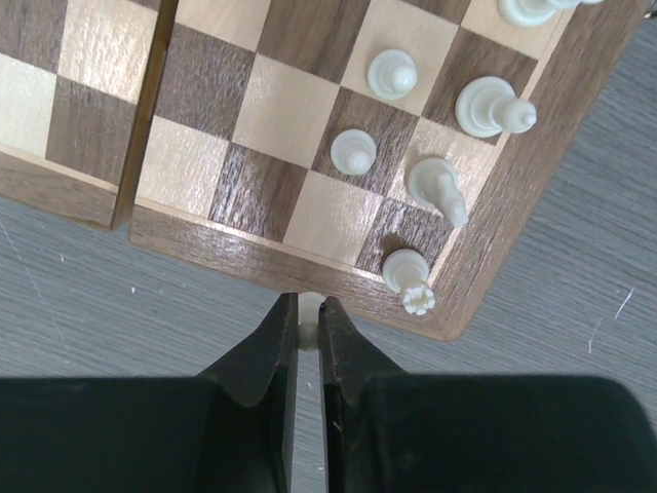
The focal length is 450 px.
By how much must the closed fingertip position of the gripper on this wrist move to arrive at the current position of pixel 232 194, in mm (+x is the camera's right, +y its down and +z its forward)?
(-28, -39, 14)

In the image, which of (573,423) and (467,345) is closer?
(573,423)

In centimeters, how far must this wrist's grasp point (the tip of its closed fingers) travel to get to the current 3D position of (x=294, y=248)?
3.0

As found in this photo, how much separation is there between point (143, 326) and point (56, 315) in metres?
0.042

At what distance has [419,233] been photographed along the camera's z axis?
171mm

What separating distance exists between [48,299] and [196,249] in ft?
0.309

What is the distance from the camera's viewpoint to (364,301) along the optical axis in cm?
18.2

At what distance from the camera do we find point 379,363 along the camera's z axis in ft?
0.286

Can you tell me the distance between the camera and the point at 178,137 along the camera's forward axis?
0.509 ft

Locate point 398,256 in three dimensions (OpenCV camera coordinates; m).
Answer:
(0.027, 0.004, 0.170)

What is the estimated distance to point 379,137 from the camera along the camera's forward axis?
158 millimetres

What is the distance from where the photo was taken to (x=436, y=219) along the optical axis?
0.170 metres

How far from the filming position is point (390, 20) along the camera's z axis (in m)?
0.144

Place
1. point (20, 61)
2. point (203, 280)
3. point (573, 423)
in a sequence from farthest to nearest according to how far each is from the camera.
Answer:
point (203, 280) > point (20, 61) > point (573, 423)

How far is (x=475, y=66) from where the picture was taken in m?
0.150

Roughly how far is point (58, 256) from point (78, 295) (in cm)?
2.1

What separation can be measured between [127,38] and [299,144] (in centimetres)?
6.6

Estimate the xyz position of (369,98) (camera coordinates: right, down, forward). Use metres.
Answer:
(0.014, -0.051, 0.153)

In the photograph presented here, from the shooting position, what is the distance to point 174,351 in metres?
0.220

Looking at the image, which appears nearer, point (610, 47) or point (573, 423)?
point (573, 423)

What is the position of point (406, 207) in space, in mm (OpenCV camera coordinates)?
(29, -14, 168)

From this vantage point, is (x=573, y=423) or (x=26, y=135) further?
(x=26, y=135)

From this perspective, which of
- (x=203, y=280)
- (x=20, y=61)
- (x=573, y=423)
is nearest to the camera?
(x=573, y=423)

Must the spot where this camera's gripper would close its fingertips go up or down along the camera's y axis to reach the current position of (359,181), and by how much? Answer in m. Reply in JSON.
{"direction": "up", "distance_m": 0.044}

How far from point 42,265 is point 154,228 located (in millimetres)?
76

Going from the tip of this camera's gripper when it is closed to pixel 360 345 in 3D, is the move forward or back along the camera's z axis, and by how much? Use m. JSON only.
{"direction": "back", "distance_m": 0.051}
